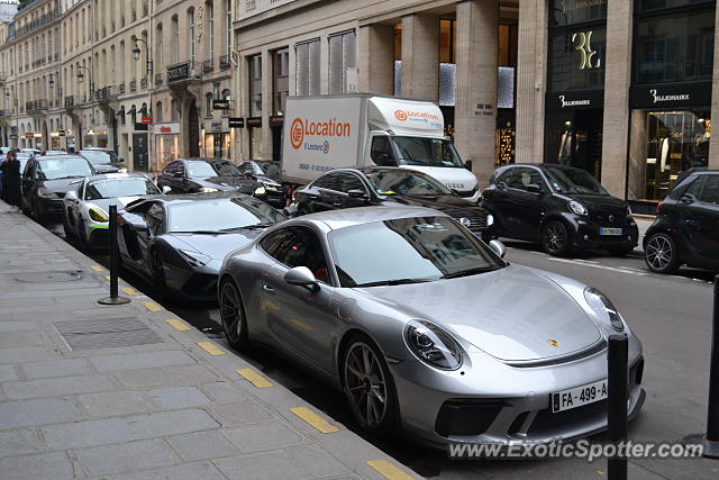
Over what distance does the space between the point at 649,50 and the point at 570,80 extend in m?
2.88

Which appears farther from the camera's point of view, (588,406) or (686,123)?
(686,123)

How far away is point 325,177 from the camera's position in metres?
15.7

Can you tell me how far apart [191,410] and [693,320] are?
585cm

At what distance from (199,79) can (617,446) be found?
1833 inches

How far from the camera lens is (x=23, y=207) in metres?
22.4

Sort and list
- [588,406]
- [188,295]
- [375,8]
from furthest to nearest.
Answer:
[375,8] → [188,295] → [588,406]

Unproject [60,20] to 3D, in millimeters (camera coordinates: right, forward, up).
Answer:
(-30534, 79812, 22342)

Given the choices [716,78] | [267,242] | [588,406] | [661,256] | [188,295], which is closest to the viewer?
[588,406]

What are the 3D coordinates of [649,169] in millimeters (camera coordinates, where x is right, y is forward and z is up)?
(7683, 20703, 1872)

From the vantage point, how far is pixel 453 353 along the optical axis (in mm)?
4551

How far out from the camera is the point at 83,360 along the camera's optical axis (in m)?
6.41

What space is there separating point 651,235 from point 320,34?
85.2 feet

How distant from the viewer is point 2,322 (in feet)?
26.0

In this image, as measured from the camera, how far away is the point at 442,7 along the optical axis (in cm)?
2791

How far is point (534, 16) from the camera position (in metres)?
23.8

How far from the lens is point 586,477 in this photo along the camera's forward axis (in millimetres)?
4363

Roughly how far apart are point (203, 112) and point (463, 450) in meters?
45.4

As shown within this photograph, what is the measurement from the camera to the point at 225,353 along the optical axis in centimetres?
658

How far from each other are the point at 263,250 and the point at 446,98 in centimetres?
2464

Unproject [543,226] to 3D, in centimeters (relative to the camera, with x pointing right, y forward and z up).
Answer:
(345, 1472, 25)

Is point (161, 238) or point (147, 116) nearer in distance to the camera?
point (161, 238)

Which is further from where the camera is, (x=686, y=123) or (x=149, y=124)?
(x=149, y=124)
